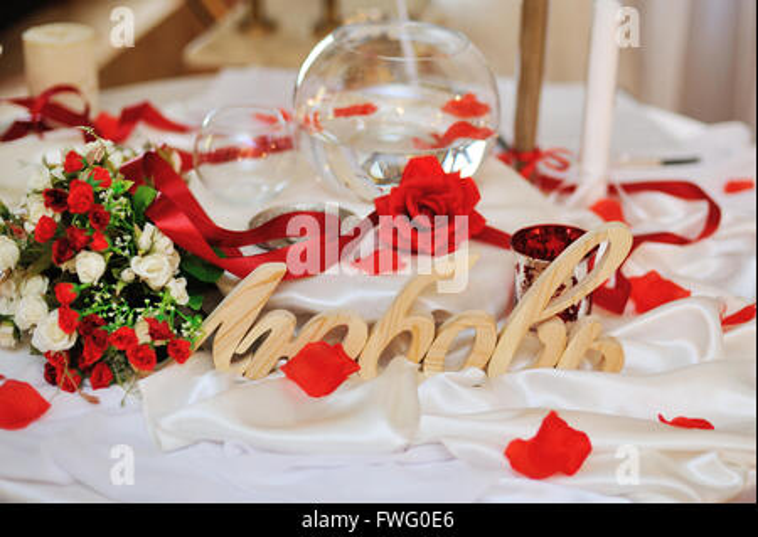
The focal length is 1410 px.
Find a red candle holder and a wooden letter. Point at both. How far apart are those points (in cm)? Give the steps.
Red candle holder: pixel (543, 256), depth ~ 119.4 cm
Wooden letter: pixel (553, 281), depth ~ 113.7 cm
Difference across the image ~ 2.1 cm
Depth difference = 119.4 - 113.7 = 5.7 cm
Total distance = sqrt(difference across the image**2 + depth difference**2) = sqrt(2.1**2 + 5.7**2) = 6.1 cm
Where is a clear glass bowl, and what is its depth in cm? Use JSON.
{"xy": [395, 103], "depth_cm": 134.5}
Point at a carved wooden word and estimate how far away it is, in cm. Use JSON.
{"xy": [427, 340], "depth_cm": 116.0}
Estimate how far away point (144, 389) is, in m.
1.132
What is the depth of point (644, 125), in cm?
174.0
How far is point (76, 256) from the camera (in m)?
1.129
